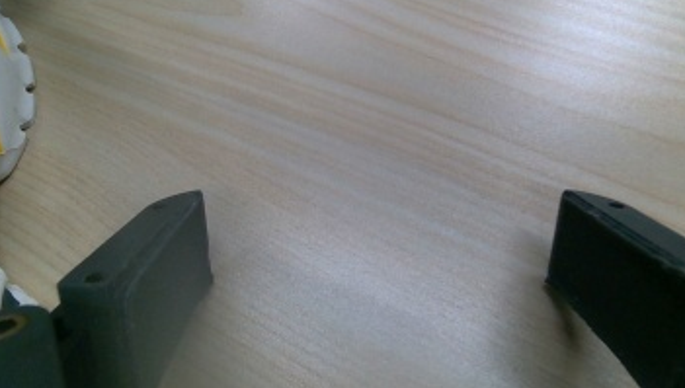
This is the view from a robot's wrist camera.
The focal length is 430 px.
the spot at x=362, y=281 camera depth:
10.2 cm.
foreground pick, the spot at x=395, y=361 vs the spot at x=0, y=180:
The spot at x=395, y=361.
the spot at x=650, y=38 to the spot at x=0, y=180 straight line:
20.2 cm.
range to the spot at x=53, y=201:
11.3 cm.
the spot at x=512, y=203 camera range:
11.1 cm.
